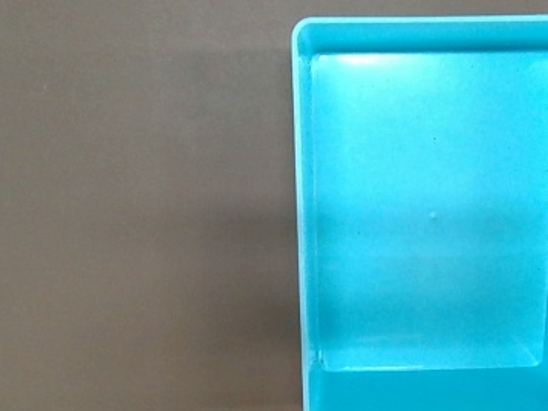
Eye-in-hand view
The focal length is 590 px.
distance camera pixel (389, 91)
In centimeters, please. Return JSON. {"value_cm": 51.9}
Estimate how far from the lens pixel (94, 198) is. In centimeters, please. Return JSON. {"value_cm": 55.2}
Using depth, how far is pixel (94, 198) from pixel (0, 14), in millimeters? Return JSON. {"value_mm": 169}
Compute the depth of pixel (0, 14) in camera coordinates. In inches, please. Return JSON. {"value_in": 21.1}
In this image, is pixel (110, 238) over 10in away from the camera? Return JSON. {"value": true}
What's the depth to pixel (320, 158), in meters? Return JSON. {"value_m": 0.533}
